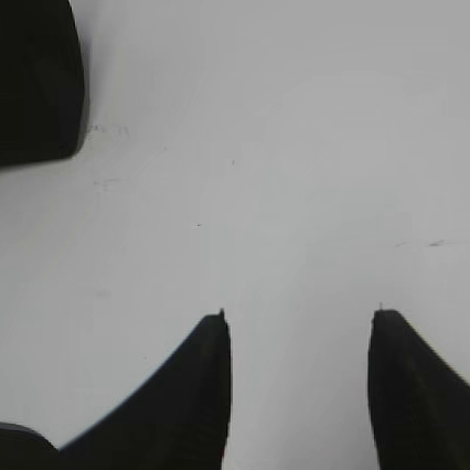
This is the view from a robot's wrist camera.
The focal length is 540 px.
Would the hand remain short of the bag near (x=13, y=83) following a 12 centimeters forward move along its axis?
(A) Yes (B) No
A
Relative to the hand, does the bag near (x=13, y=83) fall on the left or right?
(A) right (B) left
B
